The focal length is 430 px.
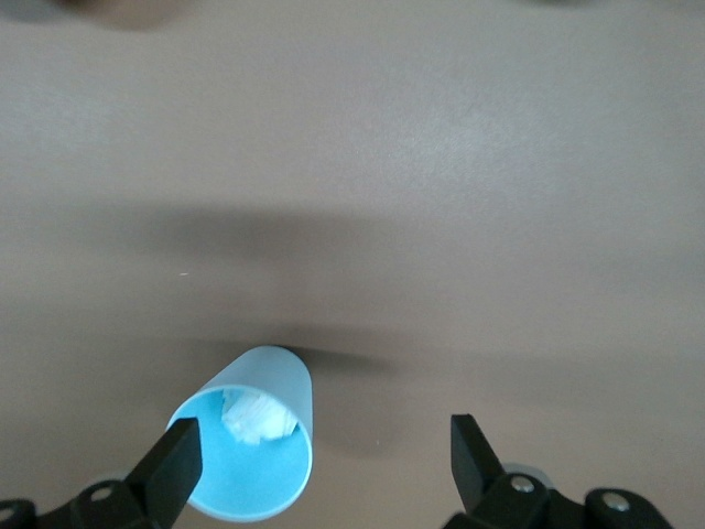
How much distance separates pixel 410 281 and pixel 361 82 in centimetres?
12.6

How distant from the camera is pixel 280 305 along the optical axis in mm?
282

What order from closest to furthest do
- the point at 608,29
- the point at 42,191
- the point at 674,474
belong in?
the point at 608,29 → the point at 42,191 → the point at 674,474

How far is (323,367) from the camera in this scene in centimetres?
29.0

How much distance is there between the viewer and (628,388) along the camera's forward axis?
0.941ft

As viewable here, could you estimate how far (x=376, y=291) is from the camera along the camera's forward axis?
279mm

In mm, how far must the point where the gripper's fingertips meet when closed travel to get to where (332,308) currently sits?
122

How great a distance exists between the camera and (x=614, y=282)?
273 millimetres

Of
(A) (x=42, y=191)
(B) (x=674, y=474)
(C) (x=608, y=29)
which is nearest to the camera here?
(C) (x=608, y=29)

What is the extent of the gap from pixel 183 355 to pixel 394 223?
0.169m

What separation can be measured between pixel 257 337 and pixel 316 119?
0.147 meters

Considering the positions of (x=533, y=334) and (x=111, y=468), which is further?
(x=111, y=468)

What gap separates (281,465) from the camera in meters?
0.253

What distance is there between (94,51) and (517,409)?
35.5cm

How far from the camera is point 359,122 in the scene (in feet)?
0.848

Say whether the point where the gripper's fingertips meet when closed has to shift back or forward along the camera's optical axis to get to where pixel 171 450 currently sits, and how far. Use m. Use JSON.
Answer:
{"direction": "back", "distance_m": 0.037}

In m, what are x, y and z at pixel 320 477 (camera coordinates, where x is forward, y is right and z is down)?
(0.308, -0.025, 0.153)

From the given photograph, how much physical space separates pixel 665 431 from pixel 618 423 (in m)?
0.033

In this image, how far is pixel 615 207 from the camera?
264 millimetres

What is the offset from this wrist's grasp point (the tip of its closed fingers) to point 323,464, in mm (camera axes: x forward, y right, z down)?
(141, -12, 83)

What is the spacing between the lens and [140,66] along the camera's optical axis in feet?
0.839

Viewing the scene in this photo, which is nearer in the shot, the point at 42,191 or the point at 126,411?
the point at 42,191

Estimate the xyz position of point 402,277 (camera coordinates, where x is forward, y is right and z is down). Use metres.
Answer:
(0.276, 0.031, 0.007)

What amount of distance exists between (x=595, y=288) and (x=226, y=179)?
246 millimetres

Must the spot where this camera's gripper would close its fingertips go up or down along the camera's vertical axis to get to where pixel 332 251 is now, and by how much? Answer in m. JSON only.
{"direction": "up", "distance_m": 0.069}

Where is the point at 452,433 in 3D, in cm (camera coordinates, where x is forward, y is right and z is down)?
(14.2, 3.3, 5.6)

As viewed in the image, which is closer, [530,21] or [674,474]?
[530,21]
